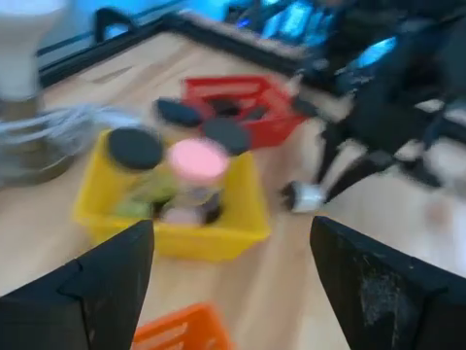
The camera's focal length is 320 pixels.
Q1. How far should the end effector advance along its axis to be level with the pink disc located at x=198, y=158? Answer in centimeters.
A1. approximately 12.8 cm

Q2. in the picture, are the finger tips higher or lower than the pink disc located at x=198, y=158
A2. lower

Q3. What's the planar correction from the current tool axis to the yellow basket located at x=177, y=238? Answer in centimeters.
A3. 3.5 cm to the left, then 7.8 cm down

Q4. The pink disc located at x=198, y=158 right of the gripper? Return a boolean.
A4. false

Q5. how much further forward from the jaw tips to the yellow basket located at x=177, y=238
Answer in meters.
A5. approximately 0.126 m

